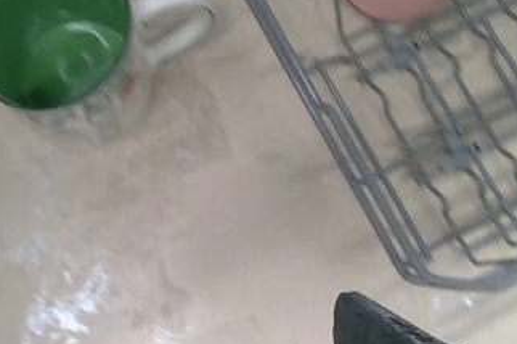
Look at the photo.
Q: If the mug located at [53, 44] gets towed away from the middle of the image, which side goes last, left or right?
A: right
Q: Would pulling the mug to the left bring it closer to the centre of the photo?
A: no
